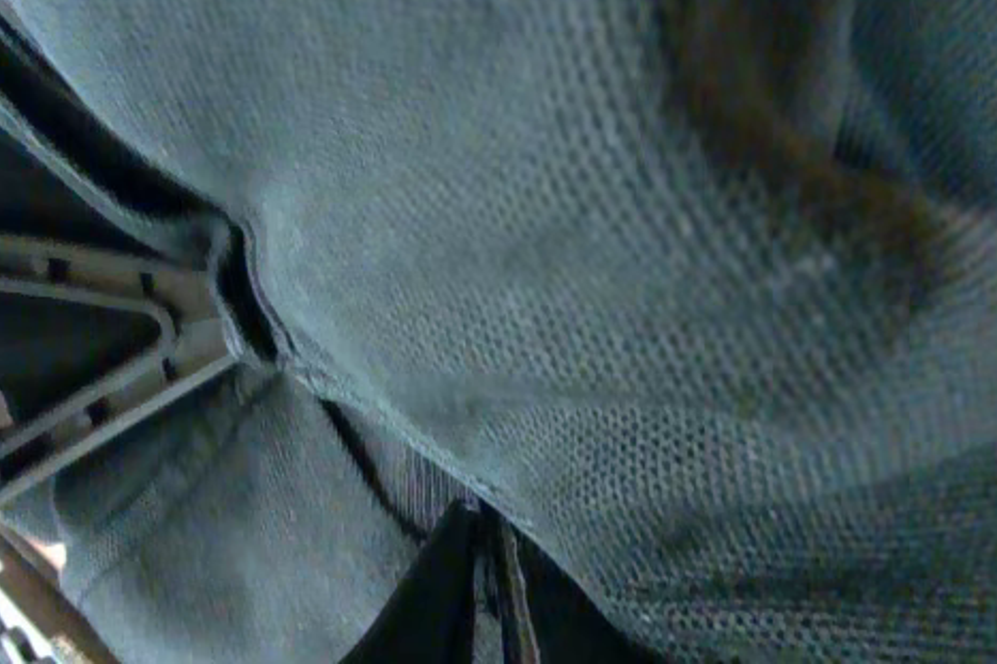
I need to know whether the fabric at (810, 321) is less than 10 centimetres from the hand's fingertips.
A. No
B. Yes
B. Yes
